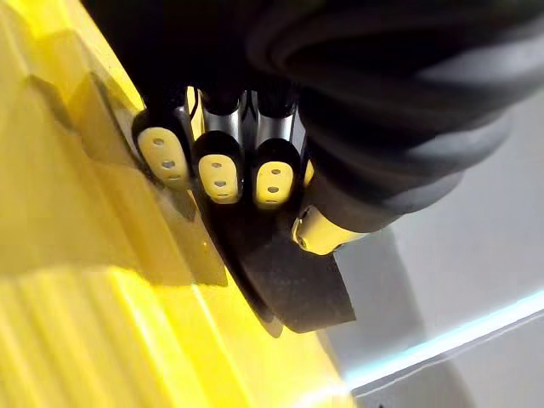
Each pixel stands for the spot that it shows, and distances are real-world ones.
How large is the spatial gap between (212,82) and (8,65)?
0.045 m

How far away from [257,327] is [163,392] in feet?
0.175

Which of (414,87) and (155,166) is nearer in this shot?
(414,87)

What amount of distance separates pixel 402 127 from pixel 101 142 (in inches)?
2.70

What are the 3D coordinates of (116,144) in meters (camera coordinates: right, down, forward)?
(-0.041, -0.017, 0.065)

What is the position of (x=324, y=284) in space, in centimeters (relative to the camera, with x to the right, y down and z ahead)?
(2.1, 3.3, 11.7)

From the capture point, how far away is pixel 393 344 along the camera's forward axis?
77.0 centimetres

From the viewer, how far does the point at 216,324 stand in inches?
2.78

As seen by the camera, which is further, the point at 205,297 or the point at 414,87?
the point at 205,297

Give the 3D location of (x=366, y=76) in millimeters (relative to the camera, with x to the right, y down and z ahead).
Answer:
(15, -22, 42)

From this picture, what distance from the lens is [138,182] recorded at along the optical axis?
65 mm

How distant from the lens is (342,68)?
0.143 ft

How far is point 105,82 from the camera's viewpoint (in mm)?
72

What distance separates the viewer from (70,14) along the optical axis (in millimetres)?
68

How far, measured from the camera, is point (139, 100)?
83 mm

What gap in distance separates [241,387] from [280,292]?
0.160 ft

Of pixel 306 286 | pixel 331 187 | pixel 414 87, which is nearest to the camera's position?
pixel 414 87

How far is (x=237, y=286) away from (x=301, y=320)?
32 mm

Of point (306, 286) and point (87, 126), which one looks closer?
point (87, 126)

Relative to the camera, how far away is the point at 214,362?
0.061m

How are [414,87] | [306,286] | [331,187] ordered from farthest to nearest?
[306,286]
[331,187]
[414,87]

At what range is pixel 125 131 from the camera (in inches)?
2.81

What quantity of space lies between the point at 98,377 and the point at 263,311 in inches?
2.75
